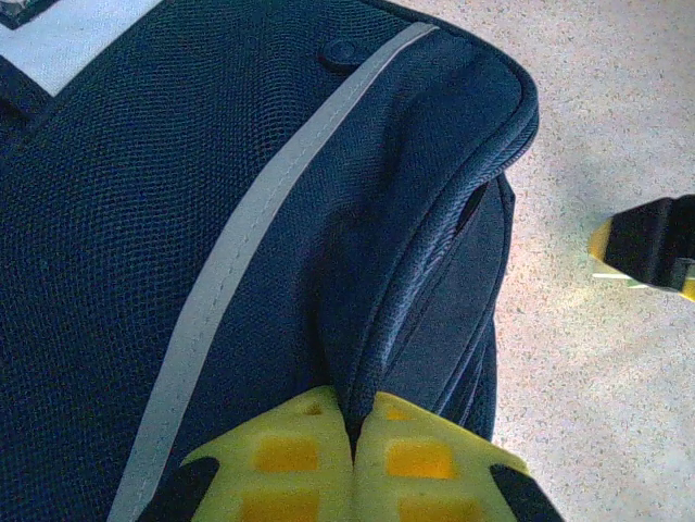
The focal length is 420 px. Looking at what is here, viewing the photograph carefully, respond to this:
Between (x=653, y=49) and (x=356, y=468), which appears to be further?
(x=653, y=49)

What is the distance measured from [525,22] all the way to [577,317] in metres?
0.269

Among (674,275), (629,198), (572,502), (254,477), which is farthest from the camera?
(629,198)

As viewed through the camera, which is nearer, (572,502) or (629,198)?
(572,502)

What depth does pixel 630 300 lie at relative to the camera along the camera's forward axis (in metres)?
0.391

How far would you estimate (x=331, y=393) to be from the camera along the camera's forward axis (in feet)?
0.289

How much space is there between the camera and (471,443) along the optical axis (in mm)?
68

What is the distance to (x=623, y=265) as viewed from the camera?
292 millimetres

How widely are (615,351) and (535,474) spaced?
13.5cm

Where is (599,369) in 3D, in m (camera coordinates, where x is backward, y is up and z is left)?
(-0.365, -0.095, -0.220)

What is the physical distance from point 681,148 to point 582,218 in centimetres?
18.5

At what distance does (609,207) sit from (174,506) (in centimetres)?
44.3

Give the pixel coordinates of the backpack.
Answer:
(163, 216)

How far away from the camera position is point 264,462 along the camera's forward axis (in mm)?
68

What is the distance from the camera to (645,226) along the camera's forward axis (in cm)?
28.4

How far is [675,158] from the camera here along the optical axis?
0.446m

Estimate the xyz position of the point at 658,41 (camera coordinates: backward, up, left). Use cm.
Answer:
(-45.9, 23.9, -34.1)

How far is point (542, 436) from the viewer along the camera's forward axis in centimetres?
33.1
